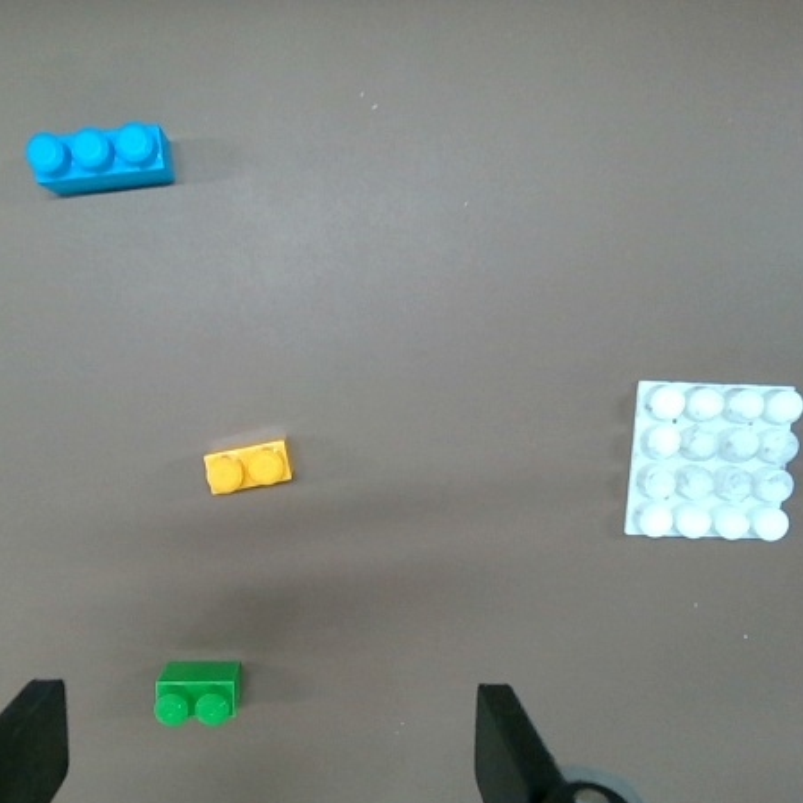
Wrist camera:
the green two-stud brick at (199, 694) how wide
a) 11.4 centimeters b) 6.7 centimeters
b)
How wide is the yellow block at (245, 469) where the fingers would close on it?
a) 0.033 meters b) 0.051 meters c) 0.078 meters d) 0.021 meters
a)
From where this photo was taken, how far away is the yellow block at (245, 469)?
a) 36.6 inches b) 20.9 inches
b)
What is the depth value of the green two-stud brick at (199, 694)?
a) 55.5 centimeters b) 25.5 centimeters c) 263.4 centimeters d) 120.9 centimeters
a)
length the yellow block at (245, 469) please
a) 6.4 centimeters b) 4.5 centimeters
a)
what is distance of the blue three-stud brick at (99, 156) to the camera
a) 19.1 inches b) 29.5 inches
a)
